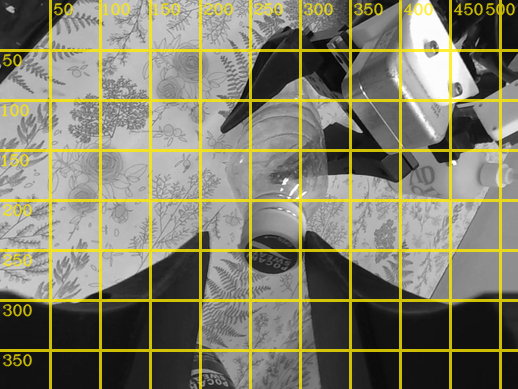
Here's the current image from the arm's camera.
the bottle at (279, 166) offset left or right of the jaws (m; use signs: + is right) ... 0.012
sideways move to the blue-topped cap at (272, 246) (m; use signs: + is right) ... 0.007
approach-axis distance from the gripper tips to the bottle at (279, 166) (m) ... 0.042
